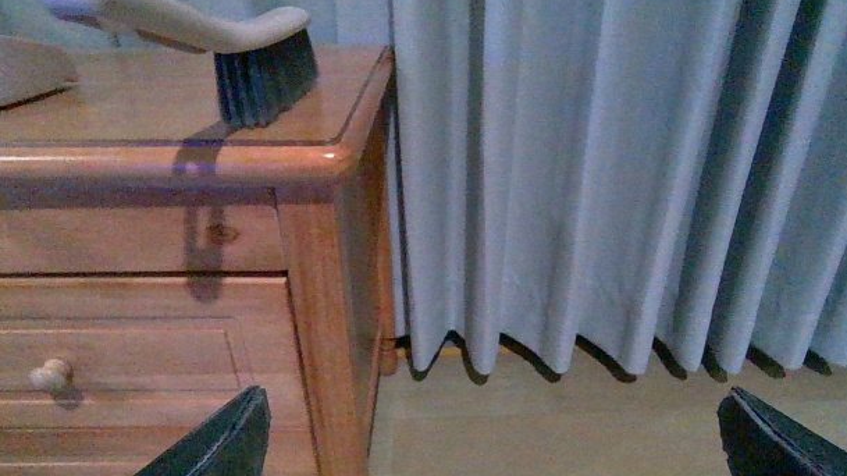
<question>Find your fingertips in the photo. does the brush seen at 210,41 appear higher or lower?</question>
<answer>higher</answer>
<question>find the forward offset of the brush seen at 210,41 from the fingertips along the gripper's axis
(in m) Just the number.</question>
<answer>0.286</answer>
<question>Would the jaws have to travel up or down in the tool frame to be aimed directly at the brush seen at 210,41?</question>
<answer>up</answer>
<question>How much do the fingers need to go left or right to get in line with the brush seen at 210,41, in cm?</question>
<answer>15.1 left</answer>
